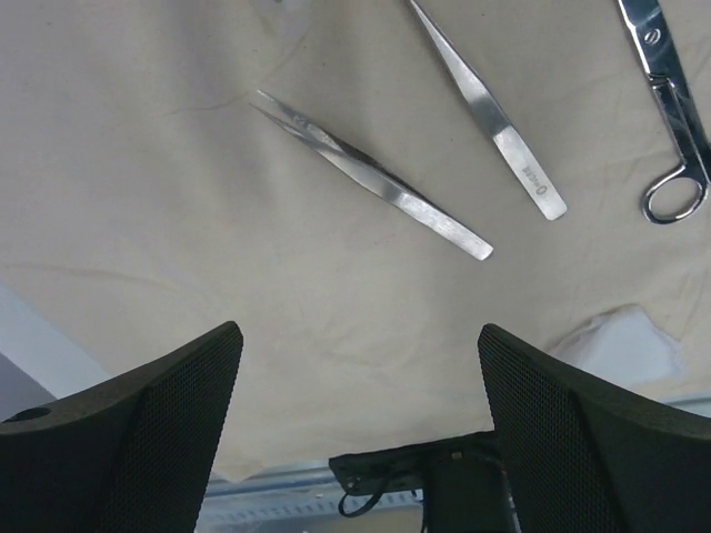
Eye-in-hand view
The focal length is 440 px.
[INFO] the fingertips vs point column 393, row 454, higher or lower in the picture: higher
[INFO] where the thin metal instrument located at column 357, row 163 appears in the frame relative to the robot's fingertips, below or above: above
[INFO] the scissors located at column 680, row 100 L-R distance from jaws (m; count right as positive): 0.12
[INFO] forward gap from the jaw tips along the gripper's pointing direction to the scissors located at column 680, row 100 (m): 0.08
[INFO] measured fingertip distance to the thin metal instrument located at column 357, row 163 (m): 0.07
